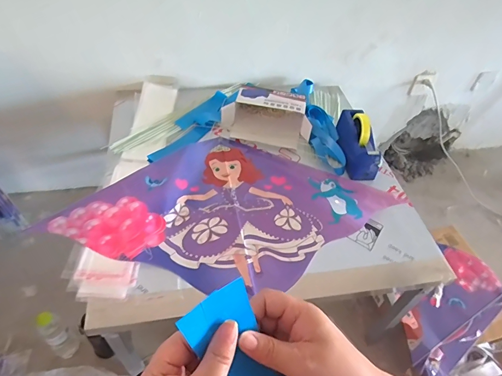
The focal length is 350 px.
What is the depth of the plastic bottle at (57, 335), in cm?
94.6
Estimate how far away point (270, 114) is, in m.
1.030
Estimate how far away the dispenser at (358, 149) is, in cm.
98.3
